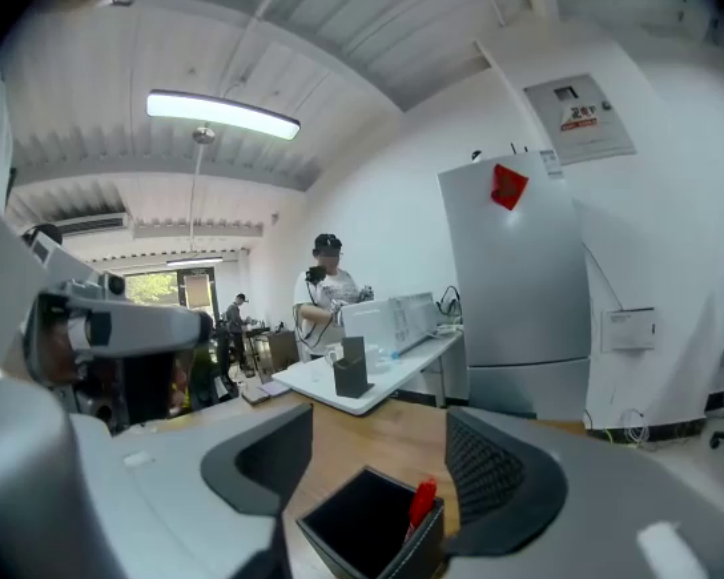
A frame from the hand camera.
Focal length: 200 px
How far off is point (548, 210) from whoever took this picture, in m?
0.55 m.
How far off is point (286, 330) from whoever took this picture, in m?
3.30 m.
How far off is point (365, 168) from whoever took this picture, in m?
1.97 m.
